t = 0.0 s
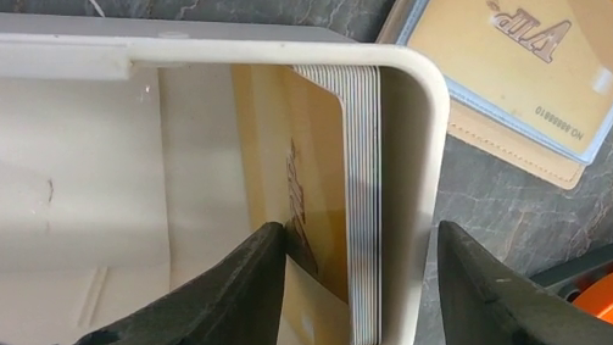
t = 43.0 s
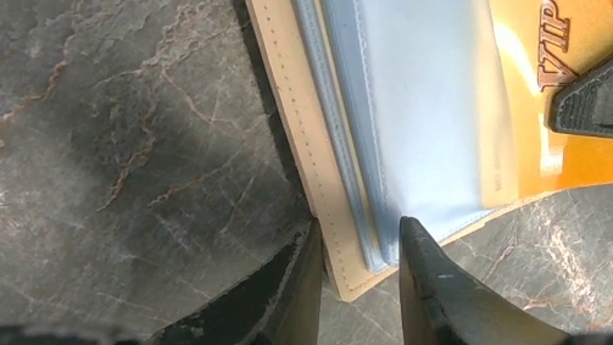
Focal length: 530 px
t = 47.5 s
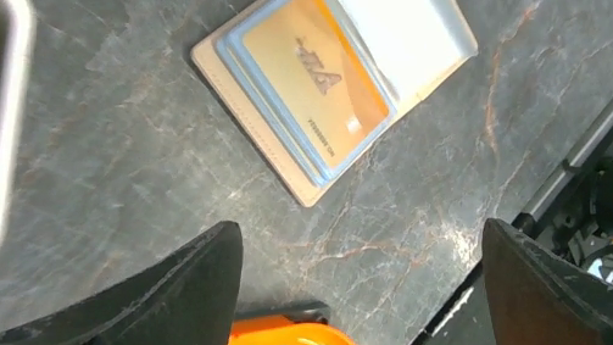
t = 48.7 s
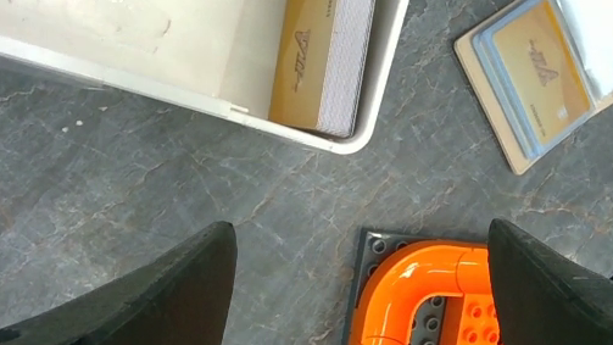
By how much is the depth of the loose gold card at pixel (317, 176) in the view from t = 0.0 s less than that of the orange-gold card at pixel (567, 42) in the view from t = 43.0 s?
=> 3.5 cm
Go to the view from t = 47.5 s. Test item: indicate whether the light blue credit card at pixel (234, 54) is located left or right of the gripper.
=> Left
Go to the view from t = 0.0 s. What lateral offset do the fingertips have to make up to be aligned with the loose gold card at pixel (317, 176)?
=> Left by 1.0 cm
